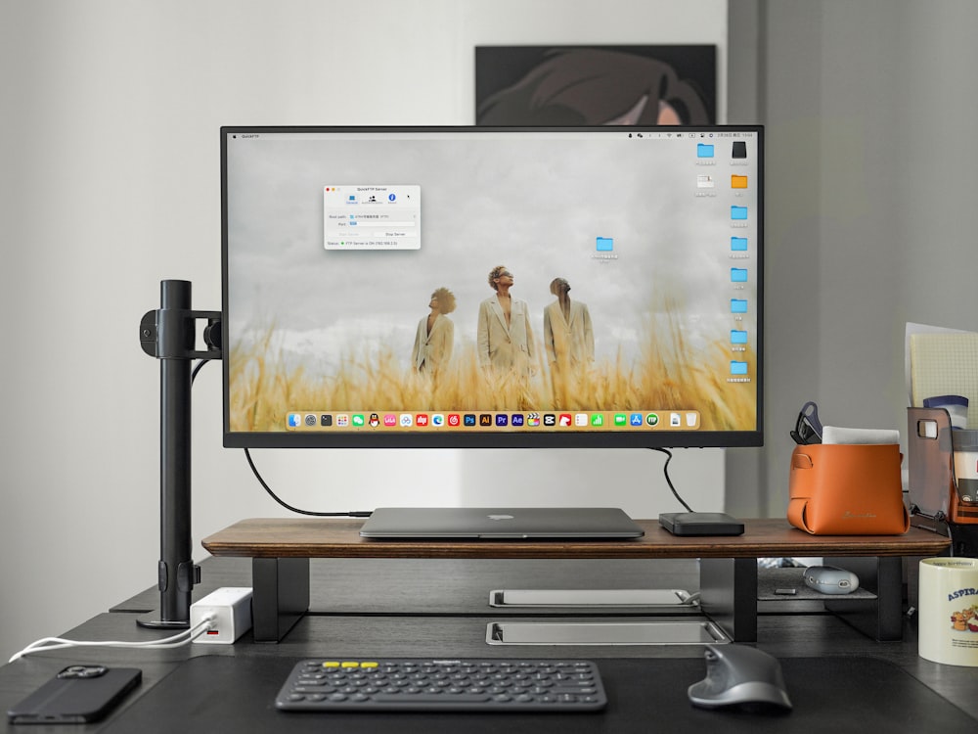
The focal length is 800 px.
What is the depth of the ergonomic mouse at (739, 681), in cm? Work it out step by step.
Opposite edges: (687, 692), (789, 694)
Physical size ≈ 8.7 cm
Size in pixels = √((789 − 687)² + (694 − 692)²) = 102 px
Depth = focal length × physical size / size in pixels = 800 × 8.7 / 102 = 68.2 cm
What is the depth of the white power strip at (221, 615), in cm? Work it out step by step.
Opposite edges: (189, 614), (251, 614)
Physical size ≈ 6.8 cm
Size in pixels = 251 − 189 = 62 px
Depth = focal length × physical size / size in pixels = 800 × 6.8 / 62 = 87.7 cm
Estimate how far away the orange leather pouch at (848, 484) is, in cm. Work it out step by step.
Opposite edges: (786, 515), (908, 515)
Physical size ≈ 13.9 cm
Size in pixels = 908 − 786 = 122 px
Depth = focal length × physical size / size in pixels = 800 × 13.9 / 122 = 91.1 cm
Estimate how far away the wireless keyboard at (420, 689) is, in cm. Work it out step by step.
Opposite edges: (282, 685), (604, 687)
Physical size ≈ 28.0 cm
Size in pixels = √((604 − 282)² + (687 − 685)²) = 322 px
Depth = focal length × physical size / size in pixels = 800 × 28.0 / 322 = 69.6 cm
